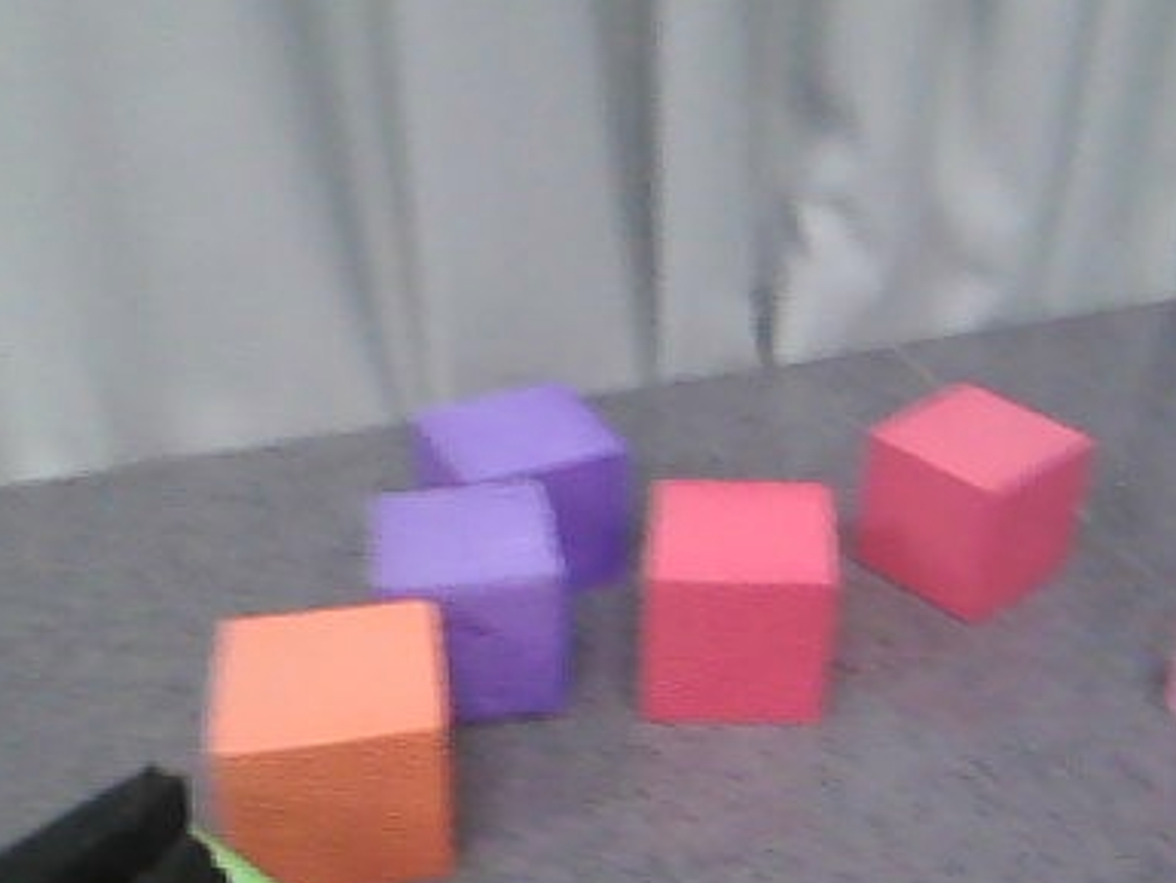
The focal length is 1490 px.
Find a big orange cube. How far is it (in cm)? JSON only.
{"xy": [328, 695], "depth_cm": 41.6}
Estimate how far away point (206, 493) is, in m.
0.614
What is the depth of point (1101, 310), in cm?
81.5
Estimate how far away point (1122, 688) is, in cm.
53.4
